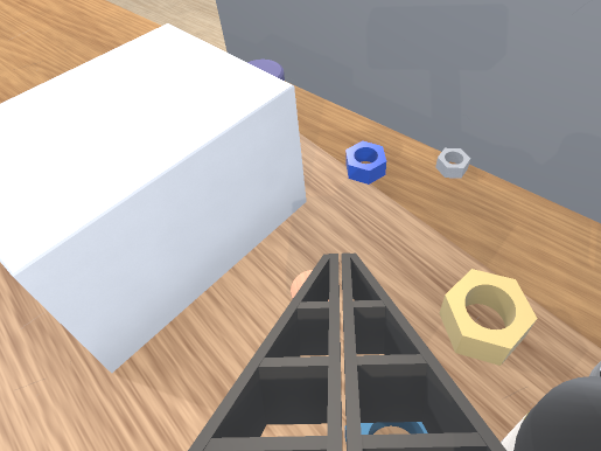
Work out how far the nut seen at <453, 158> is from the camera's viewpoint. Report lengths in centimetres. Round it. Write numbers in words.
Thirty-two centimetres.
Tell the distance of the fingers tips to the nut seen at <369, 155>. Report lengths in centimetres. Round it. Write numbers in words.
Twenty-one centimetres.
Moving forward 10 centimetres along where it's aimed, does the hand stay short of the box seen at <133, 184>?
No.
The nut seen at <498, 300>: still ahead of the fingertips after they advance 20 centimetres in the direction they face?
No.
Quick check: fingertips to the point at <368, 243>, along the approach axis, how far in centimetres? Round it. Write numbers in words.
Fourteen centimetres.
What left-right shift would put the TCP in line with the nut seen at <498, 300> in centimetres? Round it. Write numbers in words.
Eight centimetres right.
